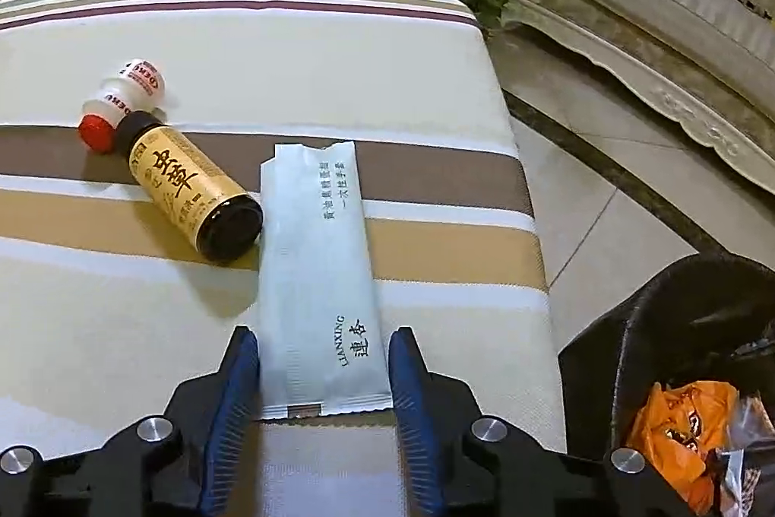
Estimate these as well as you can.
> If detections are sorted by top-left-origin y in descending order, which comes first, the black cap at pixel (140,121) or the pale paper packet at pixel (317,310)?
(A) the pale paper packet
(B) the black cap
A
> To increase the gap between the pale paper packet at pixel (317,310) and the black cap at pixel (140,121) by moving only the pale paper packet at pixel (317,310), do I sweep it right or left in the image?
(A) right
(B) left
A
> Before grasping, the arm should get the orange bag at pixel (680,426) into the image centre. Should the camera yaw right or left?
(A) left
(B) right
B
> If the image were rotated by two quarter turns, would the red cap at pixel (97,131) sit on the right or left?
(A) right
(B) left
A
